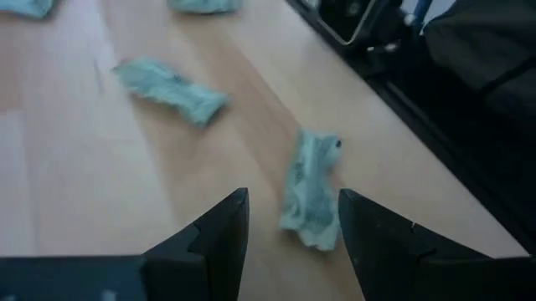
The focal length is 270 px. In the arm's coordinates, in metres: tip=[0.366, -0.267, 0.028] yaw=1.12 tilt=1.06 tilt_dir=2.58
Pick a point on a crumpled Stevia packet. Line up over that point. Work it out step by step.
Crumpled Stevia packet: pixel (310, 189)
Going straight down, the gripper lands at: (288, 213)
Error right in the image ≈ 0.009 m
Error up in the image ≈ 0.011 m
Image right, in the arm's axes = (cos(yaw), sin(yaw)) = (cos(1.12), sin(1.12)) = (0.436, 0.900)
Image up, in the arm's axes = (-sin(yaw), cos(yaw)) = (-0.900, 0.436)
Move = error right · image right + error up · image up = 0.009 · (0.436, 0.900) + 0.011 · (-0.900, 0.436) = (-0.006, 0.013) m
New position = tip + move = (0.366, -0.267) + (-0.006, 0.013) = (0.360, -0.254) m
Distance to move = √((-0.006)² + 0.013²) = 0.014 m
Lined up before the move (within 0.02 m)? 0.014 < 0.02, so yes
